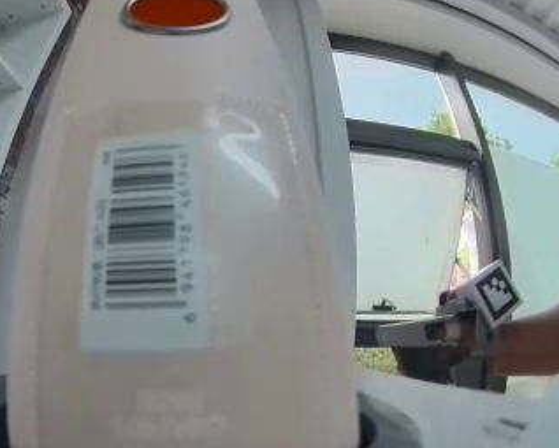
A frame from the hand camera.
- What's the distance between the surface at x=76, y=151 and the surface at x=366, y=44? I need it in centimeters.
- Approximately 182.0 centimeters
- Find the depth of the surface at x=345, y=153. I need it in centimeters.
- Approximately 83.7 centimeters
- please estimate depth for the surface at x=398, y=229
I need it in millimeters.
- Approximately 1280 millimeters
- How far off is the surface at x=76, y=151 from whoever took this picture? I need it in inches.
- Approximately 2.5 inches
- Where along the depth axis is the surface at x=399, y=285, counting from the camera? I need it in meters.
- Approximately 1.267 meters
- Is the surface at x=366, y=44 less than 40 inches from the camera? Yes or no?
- No
